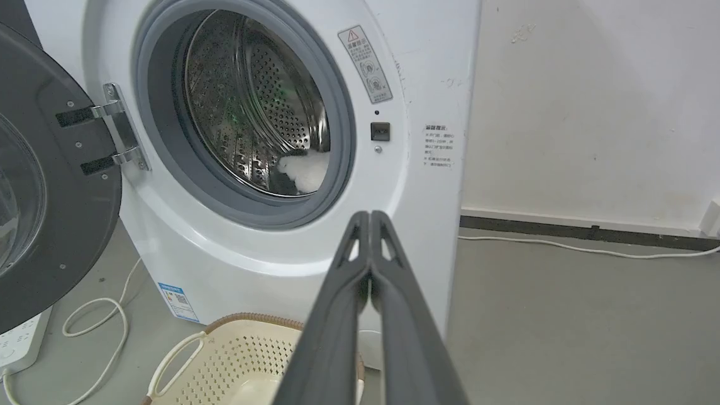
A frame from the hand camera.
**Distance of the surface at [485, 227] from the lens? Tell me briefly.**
About 94.4 cm.

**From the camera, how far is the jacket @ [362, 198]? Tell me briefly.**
I don't see any jacket in this image.

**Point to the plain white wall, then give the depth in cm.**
[590, 105], 71.0 cm

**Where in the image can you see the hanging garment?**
I can't tell, because I don't see any hanging garment.

